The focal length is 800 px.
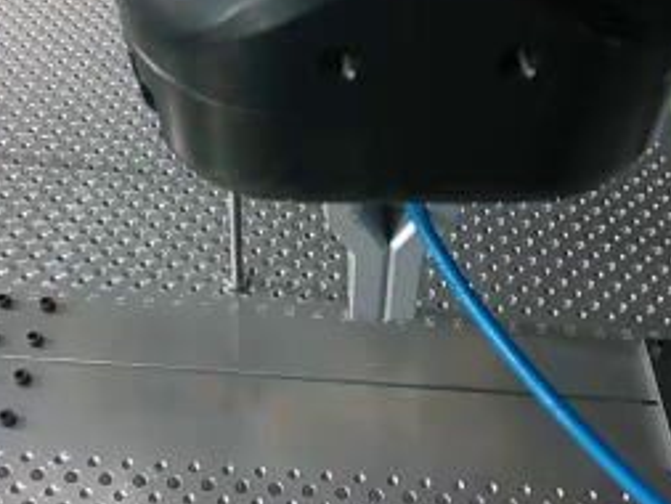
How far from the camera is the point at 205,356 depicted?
1.773ft

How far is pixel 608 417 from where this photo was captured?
530mm

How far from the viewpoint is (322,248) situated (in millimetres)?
614

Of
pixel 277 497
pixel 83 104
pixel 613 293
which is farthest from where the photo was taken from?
pixel 83 104

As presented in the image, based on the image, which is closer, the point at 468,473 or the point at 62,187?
the point at 468,473

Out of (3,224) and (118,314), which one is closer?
(118,314)

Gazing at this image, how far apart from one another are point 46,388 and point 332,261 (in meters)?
0.220

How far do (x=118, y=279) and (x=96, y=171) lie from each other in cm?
11.9

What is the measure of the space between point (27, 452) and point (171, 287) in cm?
15.0

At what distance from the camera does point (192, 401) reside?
0.517 metres

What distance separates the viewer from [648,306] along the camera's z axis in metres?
0.598

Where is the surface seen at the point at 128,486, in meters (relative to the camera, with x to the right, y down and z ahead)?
(-0.122, 0.139, 0.474)

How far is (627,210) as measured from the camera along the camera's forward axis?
66.3 cm

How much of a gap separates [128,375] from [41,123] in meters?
0.276

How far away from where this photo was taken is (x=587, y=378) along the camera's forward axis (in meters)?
0.550

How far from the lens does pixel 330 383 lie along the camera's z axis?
0.533m

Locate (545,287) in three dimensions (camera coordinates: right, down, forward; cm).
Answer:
(15.6, 2.7, 60.1)

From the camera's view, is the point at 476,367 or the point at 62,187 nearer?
the point at 476,367

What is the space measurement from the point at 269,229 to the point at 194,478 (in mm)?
212

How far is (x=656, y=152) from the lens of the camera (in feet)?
2.350

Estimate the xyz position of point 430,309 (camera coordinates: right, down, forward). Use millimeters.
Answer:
(69, 41, 581)

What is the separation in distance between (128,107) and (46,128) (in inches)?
2.85

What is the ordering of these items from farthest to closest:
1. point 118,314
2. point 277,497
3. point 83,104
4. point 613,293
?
1. point 83,104
2. point 613,293
3. point 118,314
4. point 277,497
